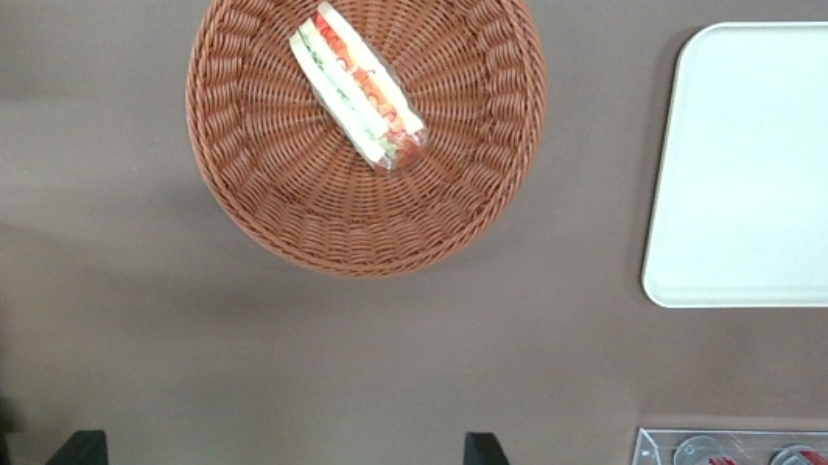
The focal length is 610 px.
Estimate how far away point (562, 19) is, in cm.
52.0
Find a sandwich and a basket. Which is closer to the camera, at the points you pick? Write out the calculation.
Sandwich: at (357, 83), depth ≈ 44.7 cm
Basket: at (252, 192), depth ≈ 53.9 cm
Depths: 44.7 < 53.9
Closer: sandwich
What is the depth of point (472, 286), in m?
0.599
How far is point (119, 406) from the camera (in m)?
0.646
